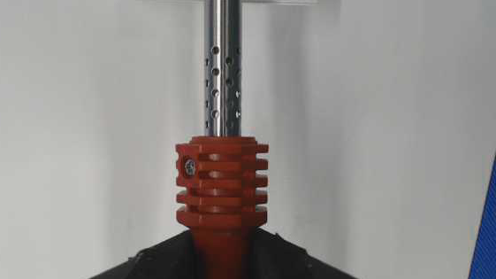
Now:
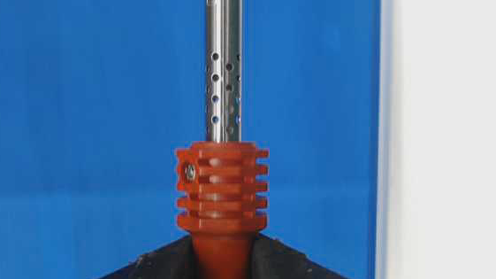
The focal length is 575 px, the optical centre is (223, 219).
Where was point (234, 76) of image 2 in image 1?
moved
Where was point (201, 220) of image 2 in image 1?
moved
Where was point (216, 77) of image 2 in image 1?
moved
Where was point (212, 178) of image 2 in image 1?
moved
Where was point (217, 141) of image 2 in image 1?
moved
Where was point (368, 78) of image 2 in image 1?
out of view
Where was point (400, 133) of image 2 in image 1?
out of view
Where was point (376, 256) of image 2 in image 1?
out of view
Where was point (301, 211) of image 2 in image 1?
out of view
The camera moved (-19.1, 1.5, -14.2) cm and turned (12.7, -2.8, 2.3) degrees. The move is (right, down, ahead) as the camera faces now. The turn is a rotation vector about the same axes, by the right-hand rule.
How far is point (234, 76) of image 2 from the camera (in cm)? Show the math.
Same point in image 1: it moved, so can't triangulate
Depth by eye ≈ 15.1 cm
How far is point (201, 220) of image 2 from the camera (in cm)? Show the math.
Same point in image 1: it moved, so can't triangulate
Depth by eye ≈ 14.6 cm
